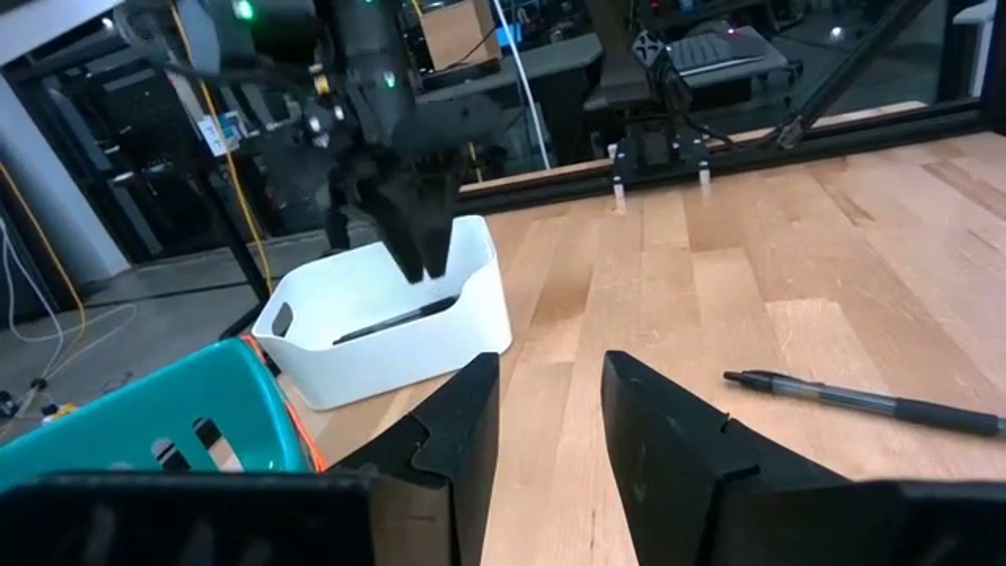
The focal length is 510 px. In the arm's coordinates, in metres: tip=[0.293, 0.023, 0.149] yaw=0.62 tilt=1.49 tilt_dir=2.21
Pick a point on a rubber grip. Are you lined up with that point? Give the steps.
Rubber grip: pixel (917, 411)
Going straight down, the gripper lands: below the picture
Gap right in the picture ≈ 0.172 m
Gap up in the picture ≈ 0.120 m
Picture right, in the arm's axes = (cos(yaw), sin(yaw)) = (cos(0.62), sin(0.62)) = (0.814, 0.581)
Picture up, in the arm's axes = (-sin(yaw), cos(yaw)) = (-0.581, 0.814)
Move = gap right × picture right + gap up × picture up = 0.172 × (0.814, 0.581) + 0.120 × (-0.581, 0.814) = (0.070, 0.198) m
Target = tip + move = (0.293, 0.023) + (0.070, 0.198) = (0.363, 0.221) m
Length of the move = √(0.070² + 0.198²) = 0.210 m
Lined up (within 0.02 m)? 0.210 ≥ 0.02, so no
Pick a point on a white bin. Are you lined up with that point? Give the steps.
White bin: pixel (348, 291)
Going straight down, the gripper lands: below the picture
Gap right in the picture ≈ -0.200 m
Gap up in the picture ≈ 0.362 m
Picture right, in the arm's axes = (cos(yaw), sin(yaw)) = (cos(0.62), sin(0.62)) = (0.814, 0.581)
Picture up, in the arm's axes = (-sin(yaw), cos(yaw)) = (-0.581, 0.814)
Move = gap right × picture right + gap up × picture up = -0.200 × (0.814, 0.581) + 0.362 × (-0.581, 0.814) = (-0.373, 0.178) m
Target = tip + move = (0.293, 0.023) + (-0.373, 0.178) = (-0.080, 0.201) m
Length of the move = √((-0.373)² + 0.178²) = 0.413 m
Lined up (within 0.02 m)? 0.413 ≥ 0.02, so no
